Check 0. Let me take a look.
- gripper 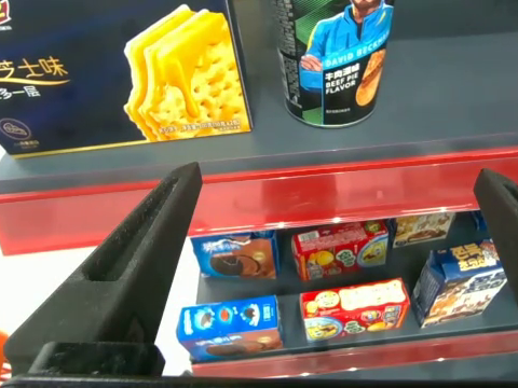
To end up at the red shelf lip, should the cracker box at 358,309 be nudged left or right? right
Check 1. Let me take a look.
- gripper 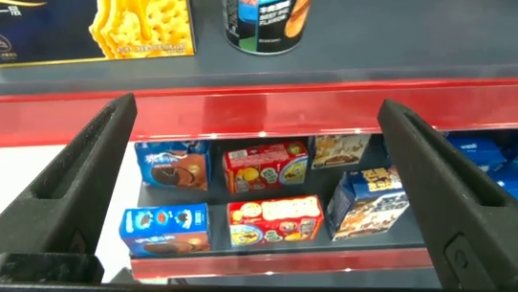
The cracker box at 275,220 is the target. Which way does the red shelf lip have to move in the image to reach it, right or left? left
